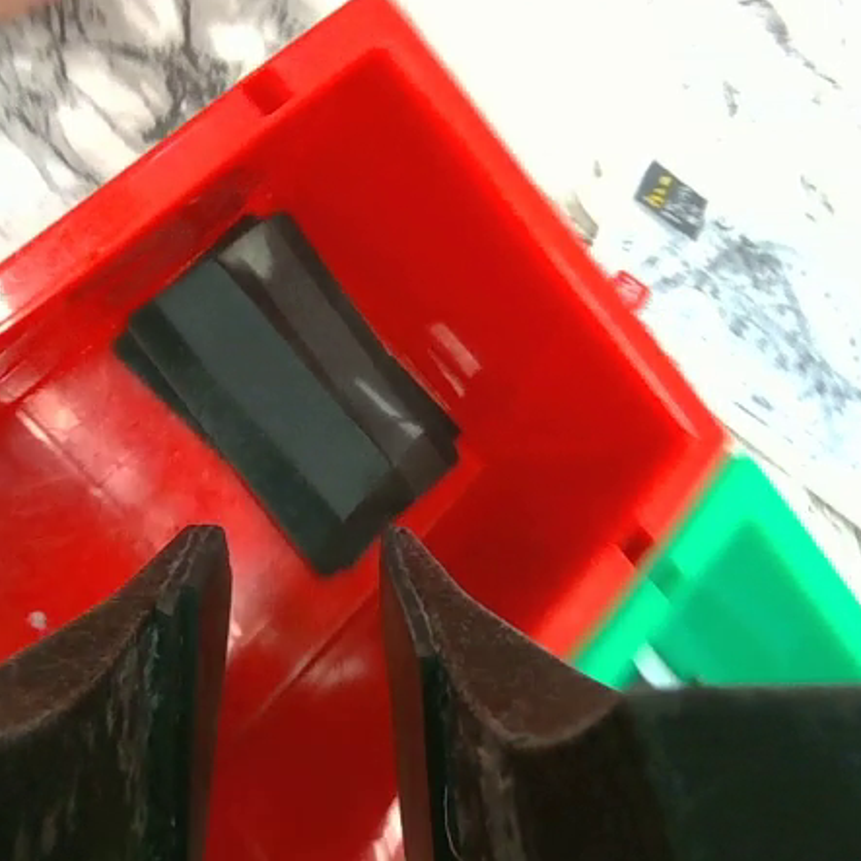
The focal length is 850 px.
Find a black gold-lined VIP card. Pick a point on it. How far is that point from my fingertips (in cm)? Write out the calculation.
Where the fingertips would meet: pixel (302, 546), depth ≈ 14.9 cm
Black gold-lined VIP card: pixel (667, 195), depth ≈ 26.7 cm
Forward = object depth - fingertip depth = 26.7 - 14.9 = 11.8 cm
Right of the fingertips ≈ 11.2 cm
Down from the fingertips ≈ -9.6 cm
Total distance = √(forward² + right² + down²) = √(11.8² + 11.2² + (-9.6)²) = 18.9 cm
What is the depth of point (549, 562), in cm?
17.5
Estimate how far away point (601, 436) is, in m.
0.190
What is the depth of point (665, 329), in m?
0.259
